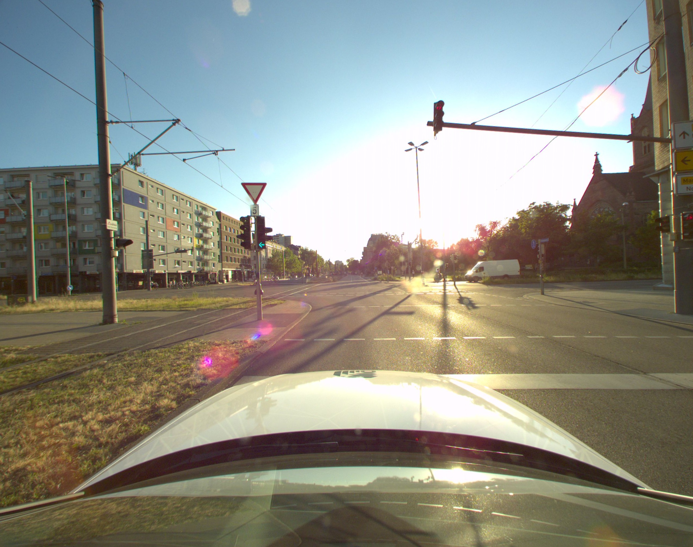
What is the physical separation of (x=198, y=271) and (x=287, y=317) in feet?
212

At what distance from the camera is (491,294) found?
16855 millimetres

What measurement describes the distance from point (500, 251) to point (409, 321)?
74.2 m

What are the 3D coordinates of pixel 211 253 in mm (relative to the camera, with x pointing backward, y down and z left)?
(-69747, -4907, 37569)

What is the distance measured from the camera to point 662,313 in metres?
8.54

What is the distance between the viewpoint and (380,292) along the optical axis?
20126mm

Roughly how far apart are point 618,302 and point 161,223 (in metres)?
65.3

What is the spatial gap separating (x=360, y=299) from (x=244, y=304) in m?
6.38

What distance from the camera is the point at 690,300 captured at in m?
10.1

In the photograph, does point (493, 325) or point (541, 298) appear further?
point (541, 298)

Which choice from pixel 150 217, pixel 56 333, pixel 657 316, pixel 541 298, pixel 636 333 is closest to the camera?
pixel 636 333

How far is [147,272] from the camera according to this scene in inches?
1692

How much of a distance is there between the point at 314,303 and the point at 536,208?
4535 cm

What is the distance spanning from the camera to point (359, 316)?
9166mm

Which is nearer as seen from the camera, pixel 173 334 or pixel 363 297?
pixel 173 334

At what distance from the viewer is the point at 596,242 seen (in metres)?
41.0

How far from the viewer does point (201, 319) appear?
9495mm

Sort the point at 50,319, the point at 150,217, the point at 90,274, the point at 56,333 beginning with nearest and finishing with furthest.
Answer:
the point at 56,333
the point at 50,319
the point at 90,274
the point at 150,217

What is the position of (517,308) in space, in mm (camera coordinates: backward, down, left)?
(-10528, 1480, -6739)

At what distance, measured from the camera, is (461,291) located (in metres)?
19.0

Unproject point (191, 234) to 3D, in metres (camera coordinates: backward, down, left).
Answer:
(-61.45, -8.69, 37.86)

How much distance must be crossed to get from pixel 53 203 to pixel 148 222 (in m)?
13.1

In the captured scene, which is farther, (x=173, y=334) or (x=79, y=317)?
(x=79, y=317)
